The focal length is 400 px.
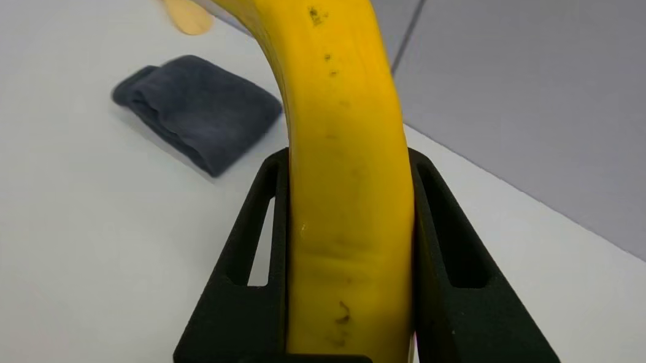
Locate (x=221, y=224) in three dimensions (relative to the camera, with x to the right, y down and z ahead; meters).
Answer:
(-0.089, 0.037, 0.344)

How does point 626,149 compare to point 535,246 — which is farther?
point 535,246

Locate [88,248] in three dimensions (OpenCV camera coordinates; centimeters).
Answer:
(-18.9, 5.4, 31.2)

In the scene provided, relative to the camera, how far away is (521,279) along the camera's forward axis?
37.0cm

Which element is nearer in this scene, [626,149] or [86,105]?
[626,149]

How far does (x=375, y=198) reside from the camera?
8.4cm

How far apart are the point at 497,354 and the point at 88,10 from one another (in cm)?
54.3

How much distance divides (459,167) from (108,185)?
34.5 centimetres

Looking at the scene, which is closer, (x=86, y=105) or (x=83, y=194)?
(x=83, y=194)

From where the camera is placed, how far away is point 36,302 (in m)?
0.284

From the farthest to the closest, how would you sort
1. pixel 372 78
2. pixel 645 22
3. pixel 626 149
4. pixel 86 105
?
pixel 86 105, pixel 626 149, pixel 645 22, pixel 372 78

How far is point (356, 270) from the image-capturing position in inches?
3.31

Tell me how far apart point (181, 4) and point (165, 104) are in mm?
200

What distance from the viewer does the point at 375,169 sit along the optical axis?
0.273 feet

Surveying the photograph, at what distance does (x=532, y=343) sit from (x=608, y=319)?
38.3 cm

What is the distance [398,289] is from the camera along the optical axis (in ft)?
0.283

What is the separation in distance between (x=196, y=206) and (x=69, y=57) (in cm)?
23.0

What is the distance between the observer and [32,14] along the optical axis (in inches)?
17.11

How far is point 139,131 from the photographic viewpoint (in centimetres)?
38.0

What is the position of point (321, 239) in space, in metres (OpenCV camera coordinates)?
(0.000, 0.012, 0.085)

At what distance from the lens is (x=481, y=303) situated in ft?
0.237

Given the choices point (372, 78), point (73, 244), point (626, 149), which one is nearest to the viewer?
point (372, 78)

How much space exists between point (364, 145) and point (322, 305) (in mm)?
35
